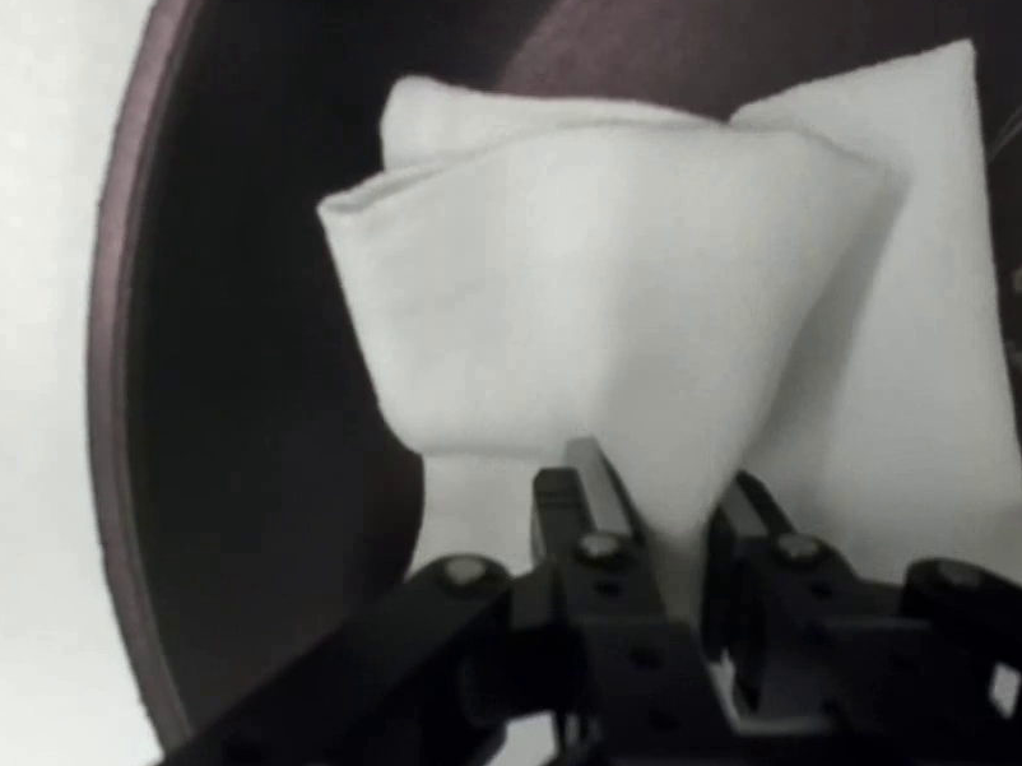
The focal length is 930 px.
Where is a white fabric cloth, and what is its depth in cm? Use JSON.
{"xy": [660, 281], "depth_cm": 14.9}
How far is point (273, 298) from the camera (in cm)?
17.5
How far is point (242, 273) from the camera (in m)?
0.17
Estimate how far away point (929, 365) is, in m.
0.16
